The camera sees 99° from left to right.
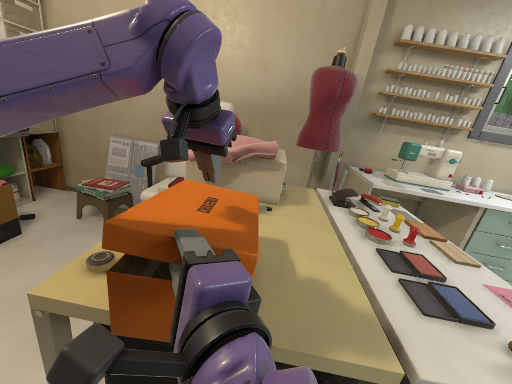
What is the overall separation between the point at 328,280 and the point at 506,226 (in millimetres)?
1790

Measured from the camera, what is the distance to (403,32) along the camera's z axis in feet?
5.323

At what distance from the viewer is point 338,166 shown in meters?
1.138

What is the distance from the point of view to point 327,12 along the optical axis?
1670 millimetres

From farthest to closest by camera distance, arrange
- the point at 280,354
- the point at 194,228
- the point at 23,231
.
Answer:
the point at 23,231
the point at 280,354
the point at 194,228

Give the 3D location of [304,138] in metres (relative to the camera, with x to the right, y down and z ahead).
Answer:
(0.343, -0.379, 1.560)

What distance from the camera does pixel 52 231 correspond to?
1.690 m

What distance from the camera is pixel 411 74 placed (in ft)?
5.479

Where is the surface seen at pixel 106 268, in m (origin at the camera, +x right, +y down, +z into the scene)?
(-0.300, 0.154, 0.442)

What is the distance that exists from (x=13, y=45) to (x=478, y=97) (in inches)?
101.90

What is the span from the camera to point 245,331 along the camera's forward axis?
0.154 metres

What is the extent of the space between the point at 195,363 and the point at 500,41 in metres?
2.567

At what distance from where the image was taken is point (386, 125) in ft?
6.153

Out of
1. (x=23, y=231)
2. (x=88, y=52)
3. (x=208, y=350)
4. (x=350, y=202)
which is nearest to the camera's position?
(x=208, y=350)

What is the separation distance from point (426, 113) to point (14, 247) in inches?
126.14

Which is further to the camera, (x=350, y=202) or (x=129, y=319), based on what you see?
(x=350, y=202)

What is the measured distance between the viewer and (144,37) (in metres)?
0.211

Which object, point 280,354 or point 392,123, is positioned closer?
point 280,354

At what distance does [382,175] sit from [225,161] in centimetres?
150.4

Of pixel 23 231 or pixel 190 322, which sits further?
pixel 23 231

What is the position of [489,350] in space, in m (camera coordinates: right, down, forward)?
(0.437, 0.297, 0.413)

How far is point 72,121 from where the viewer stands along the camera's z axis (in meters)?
2.137

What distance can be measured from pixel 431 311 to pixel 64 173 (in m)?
3.062
